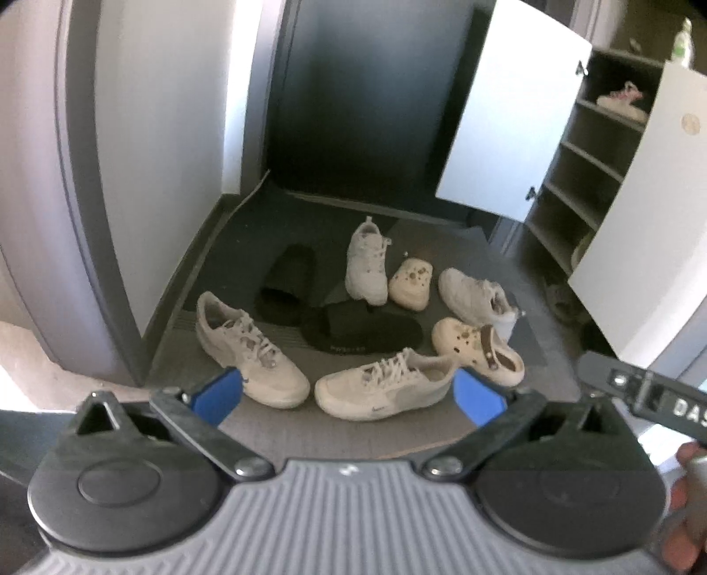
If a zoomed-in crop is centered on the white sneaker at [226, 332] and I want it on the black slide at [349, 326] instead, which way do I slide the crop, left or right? Right
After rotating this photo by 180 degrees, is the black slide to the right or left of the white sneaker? Left
